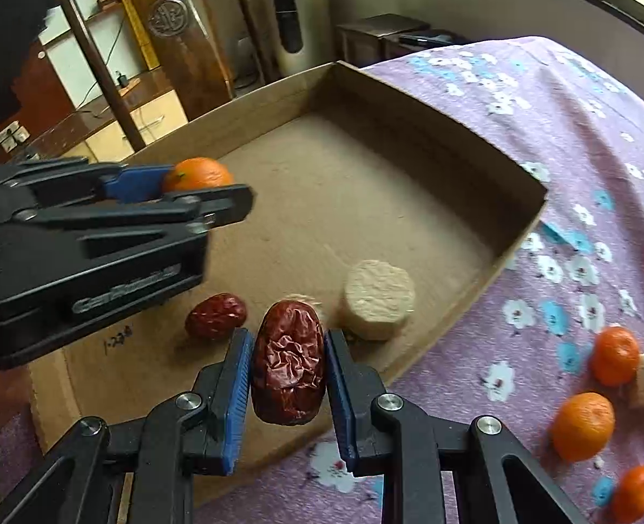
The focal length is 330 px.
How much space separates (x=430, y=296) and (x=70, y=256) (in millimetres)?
165

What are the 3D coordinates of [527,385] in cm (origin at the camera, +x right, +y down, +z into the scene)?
(11.1, 6.6, 14.4)

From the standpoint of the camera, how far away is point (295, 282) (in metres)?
0.183

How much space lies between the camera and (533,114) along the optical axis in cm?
27.3

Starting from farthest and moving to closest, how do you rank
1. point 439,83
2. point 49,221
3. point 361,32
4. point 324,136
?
point 361,32
point 439,83
point 324,136
point 49,221

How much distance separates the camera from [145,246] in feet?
0.264

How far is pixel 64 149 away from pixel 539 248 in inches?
69.34

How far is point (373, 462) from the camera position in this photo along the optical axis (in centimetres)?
6.6

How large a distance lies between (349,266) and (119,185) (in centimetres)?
13.0

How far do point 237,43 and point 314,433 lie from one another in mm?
2059

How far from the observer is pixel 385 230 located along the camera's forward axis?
0.200m

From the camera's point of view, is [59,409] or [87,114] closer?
[59,409]

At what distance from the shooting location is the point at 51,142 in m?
1.238

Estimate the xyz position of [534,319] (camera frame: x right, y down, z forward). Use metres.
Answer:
(0.124, 0.034, 0.162)

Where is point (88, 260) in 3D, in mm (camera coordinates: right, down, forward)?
(-55, 0, 65)

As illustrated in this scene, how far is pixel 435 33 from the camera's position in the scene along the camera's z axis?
3.578 feet

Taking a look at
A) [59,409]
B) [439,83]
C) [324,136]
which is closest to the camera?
[59,409]

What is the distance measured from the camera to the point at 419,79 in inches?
11.97

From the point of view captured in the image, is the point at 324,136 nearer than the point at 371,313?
No

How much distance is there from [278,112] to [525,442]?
285 millimetres

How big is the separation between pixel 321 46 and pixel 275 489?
1.990m

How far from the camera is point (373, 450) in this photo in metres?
0.067

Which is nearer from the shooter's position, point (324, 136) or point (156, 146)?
point (156, 146)
